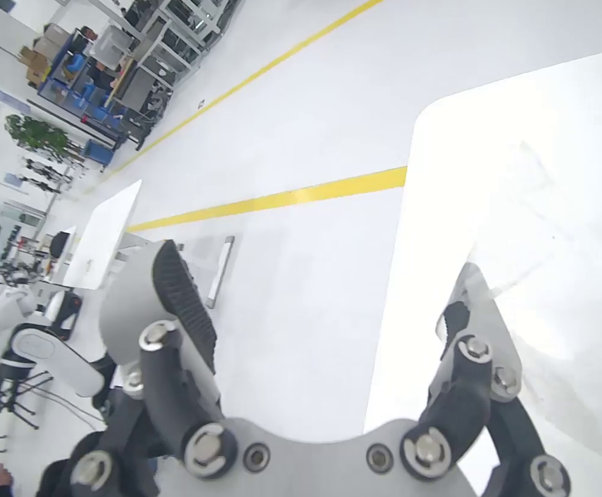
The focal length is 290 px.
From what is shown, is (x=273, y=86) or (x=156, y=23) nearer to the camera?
(x=273, y=86)

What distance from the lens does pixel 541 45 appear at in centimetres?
100.5

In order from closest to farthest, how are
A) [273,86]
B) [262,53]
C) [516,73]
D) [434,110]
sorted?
[434,110]
[516,73]
[273,86]
[262,53]

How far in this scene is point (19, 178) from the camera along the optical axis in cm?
599.7

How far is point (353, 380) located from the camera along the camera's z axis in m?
1.057

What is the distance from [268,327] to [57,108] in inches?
254.87

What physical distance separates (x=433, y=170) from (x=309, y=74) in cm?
197.2

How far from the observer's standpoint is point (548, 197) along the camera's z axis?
1.078 feet

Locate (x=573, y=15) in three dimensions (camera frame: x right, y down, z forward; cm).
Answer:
(104.2, -90.4, 95.0)

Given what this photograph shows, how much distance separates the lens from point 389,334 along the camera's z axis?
40.5 cm

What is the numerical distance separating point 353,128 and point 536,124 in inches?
50.45

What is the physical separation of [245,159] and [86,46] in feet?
16.432

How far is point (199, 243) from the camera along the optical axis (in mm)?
2243

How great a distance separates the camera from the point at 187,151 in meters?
3.193

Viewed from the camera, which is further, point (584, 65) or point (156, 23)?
point (156, 23)

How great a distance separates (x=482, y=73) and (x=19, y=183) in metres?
8.294

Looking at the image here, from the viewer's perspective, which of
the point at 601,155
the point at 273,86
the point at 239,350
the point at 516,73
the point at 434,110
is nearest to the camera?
the point at 601,155

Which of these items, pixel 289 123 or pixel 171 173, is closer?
pixel 289 123

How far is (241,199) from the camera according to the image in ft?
6.770

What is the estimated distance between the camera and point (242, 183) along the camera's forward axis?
2128 millimetres

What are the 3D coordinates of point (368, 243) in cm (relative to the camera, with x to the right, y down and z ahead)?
(29.0, -2.2, 123.5)

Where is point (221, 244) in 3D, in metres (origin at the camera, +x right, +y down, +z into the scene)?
(-0.538, -0.026, 2.016)

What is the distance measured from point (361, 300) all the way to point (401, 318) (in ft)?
2.536
